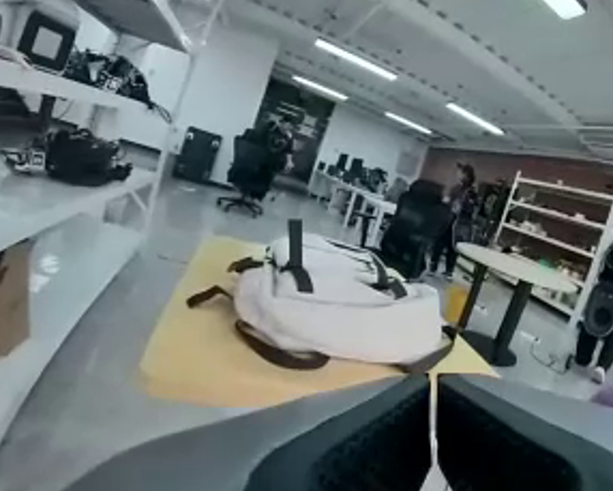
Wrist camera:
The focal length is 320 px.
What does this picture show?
A pale backpack with dark straps lies on a yellowish surface in front of a gripper, in a large room with shelves, office chairs and tables.
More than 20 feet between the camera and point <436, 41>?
No
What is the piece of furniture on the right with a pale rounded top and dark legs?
It is a table.
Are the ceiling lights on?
Yes, the ceiling lights are on.
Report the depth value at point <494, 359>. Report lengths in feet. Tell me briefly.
The camera is separated from point <494, 359> by 6.7 feet.
